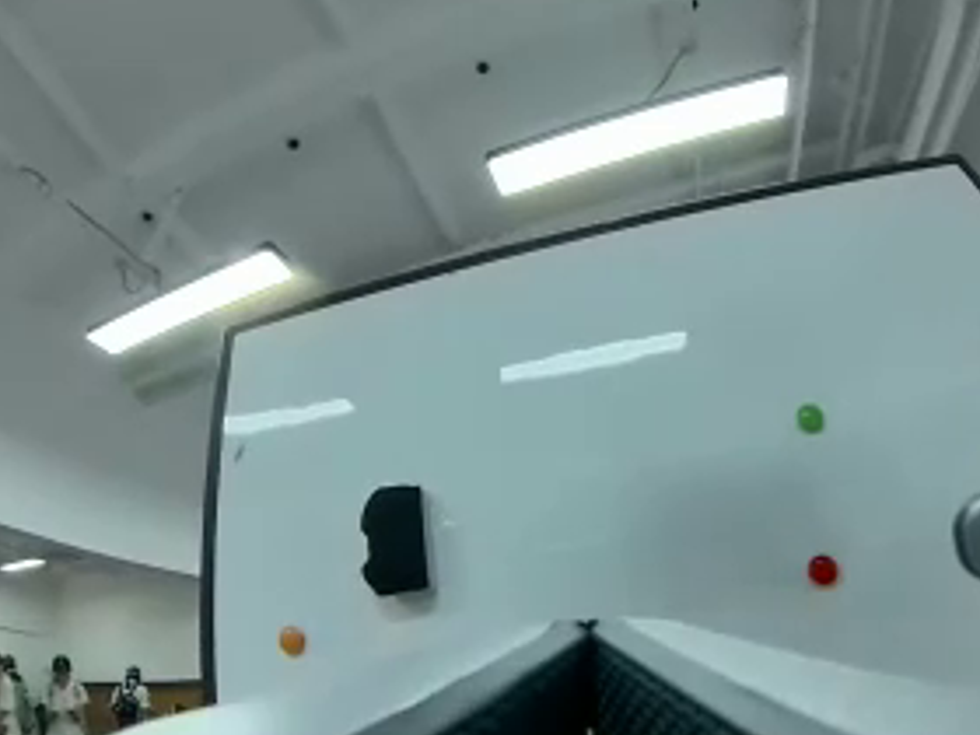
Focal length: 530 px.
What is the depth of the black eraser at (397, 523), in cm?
53.5
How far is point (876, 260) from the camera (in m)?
0.64
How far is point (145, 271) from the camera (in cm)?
280.4
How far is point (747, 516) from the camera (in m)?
0.50
